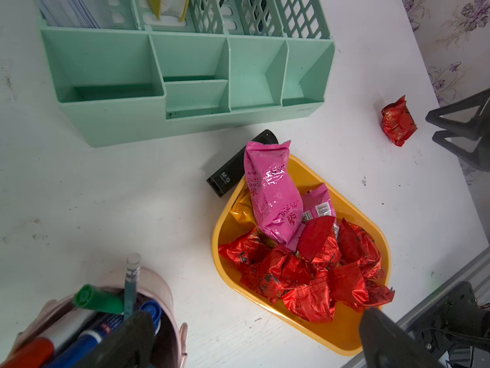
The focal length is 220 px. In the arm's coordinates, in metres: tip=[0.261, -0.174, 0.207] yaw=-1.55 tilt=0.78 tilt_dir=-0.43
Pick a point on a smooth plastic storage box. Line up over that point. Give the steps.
Smooth plastic storage box: at (195, 56)
Going straight down, the gripper lands at: (195, 272)
Gap right in the image ≈ -0.023 m
Gap up in the image ≈ 0.233 m
Image right, in the arm's axes = (cos(yaw), sin(yaw)) = (cos(-1.55), sin(-1.55)) = (0.021, -1.000)
Image up, in the arm's axes = (-sin(yaw), cos(yaw)) = (1.000, 0.021)
Move = gap right × image right + gap up × image up = -0.023 × (0.021, -1.000) + 0.233 × (1.000, 0.021) = (0.233, 0.028) m
New position = tip + move = (0.261, -0.174) + (0.233, 0.028) = (0.494, -0.146) m
Distance to move = √(0.233² + 0.028²) = 0.235 m
Lined up before the move (within 0.02 m)? 0.235 ≥ 0.02, so no
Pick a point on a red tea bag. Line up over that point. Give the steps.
Red tea bag: at (309, 301)
Going straight down, the gripper lands at: (195, 272)
Gap right in the image ≈ 0.114 m
Gap up in the image ≈ -0.026 m
Image right, in the arm's axes = (cos(yaw), sin(yaw)) = (cos(-1.55), sin(-1.55)) = (0.021, -1.000)
Image up, in the arm's axes = (-sin(yaw), cos(yaw)) = (1.000, 0.021)
Move = gap right × image right + gap up × image up = 0.114 × (0.021, -1.000) + (-0.026) × (1.000, 0.021) = (-0.024, -0.115) m
New position = tip + move = (0.261, -0.174) + (-0.024, -0.115) = (0.237, -0.289) m
Distance to move = √((-0.024)² + (-0.115)²) = 0.117 m
Lined up before the move (within 0.02 m)? 0.117 ≥ 0.02, so no
